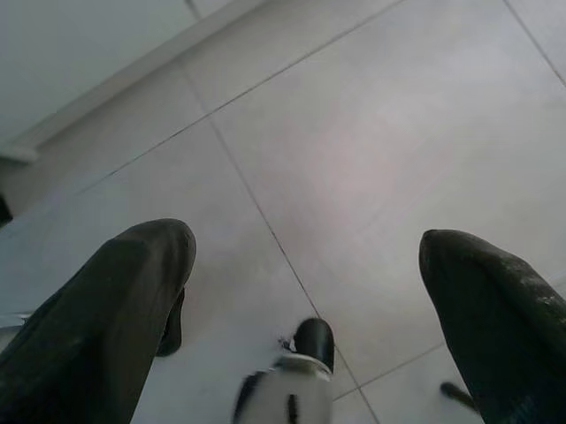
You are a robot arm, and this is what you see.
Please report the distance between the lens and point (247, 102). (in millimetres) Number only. 669
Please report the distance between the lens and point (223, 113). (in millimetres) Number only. 674
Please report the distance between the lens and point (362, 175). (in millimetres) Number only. 632
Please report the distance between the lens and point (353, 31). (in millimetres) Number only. 652
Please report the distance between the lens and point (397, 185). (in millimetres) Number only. 623
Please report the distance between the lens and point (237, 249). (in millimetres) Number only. 654
